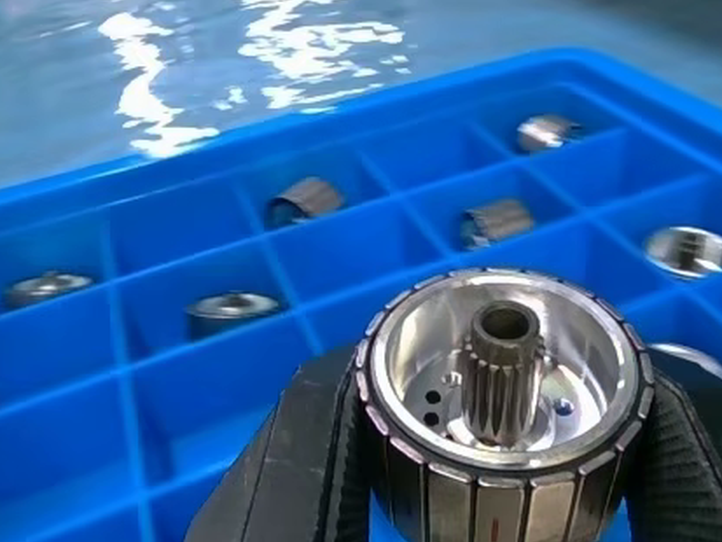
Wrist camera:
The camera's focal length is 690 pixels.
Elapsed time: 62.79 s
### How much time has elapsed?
62.79 seconds

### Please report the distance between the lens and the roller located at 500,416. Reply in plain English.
Looks like 8 centimeters.

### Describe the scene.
A black gripper holds a round metal part with a toothed shaft in its center. Behind it is a blue tray divided into compartments, some holding metal parts and others empty. Bright reflections show on the shiny surface beyond the tray.

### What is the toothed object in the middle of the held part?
Gear

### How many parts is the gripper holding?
The gripper is holding one part.

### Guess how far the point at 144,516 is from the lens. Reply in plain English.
16 centimeters.

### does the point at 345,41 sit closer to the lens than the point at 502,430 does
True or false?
False

